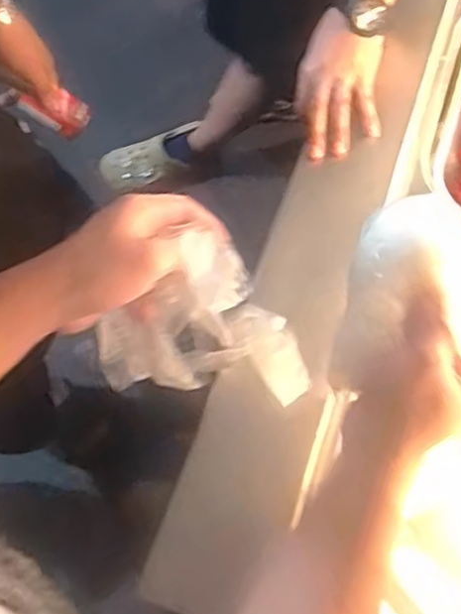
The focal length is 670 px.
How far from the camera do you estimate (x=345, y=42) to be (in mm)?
658

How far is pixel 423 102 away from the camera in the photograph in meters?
0.673

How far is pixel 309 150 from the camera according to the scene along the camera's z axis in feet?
2.160

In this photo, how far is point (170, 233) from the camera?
0.470m

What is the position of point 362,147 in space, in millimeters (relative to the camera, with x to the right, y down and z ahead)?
(137, -165, 665)

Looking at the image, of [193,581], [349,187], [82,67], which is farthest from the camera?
[82,67]

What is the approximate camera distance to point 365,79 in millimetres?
668

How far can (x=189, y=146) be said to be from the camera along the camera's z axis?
4.674 ft

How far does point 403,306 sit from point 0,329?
26.1 cm

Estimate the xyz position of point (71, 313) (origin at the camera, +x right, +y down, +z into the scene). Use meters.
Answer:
(-0.099, 0.002, 0.439)

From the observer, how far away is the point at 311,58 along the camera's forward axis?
675 millimetres

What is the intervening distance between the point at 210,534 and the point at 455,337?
0.880ft

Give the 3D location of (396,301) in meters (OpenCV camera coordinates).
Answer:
(0.117, -0.005, 0.466)

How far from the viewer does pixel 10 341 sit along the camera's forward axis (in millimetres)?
432

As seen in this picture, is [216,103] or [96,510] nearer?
[96,510]

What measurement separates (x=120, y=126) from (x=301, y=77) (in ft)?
3.439

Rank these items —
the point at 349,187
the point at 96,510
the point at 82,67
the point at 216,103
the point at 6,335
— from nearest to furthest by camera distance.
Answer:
the point at 6,335
the point at 349,187
the point at 96,510
the point at 216,103
the point at 82,67

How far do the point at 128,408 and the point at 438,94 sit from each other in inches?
36.78

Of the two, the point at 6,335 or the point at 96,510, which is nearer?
the point at 6,335

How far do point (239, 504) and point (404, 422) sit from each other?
0.214 m

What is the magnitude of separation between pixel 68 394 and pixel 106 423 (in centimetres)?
9.3

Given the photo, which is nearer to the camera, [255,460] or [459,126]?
[255,460]

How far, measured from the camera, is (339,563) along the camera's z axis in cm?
40.4
